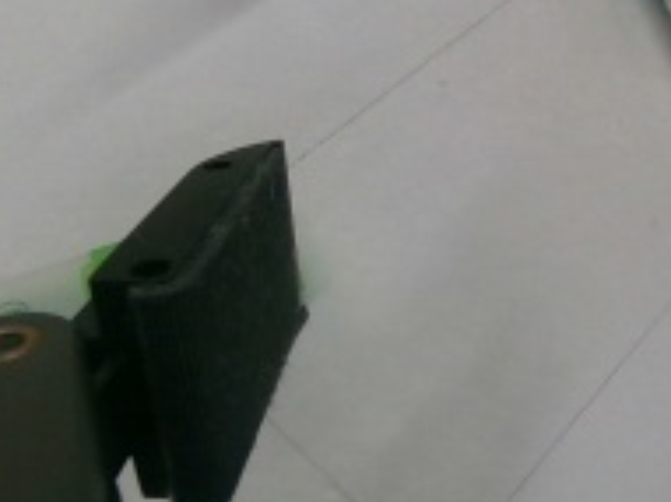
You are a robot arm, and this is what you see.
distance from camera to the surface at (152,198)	19 centimetres.
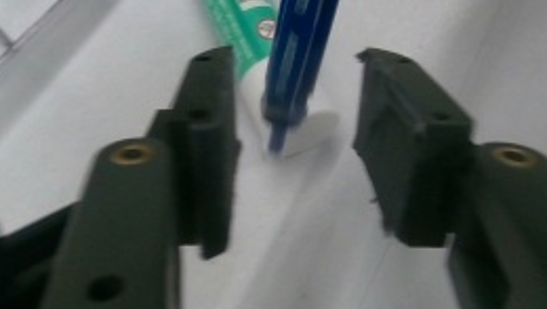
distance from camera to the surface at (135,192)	7 centimetres.
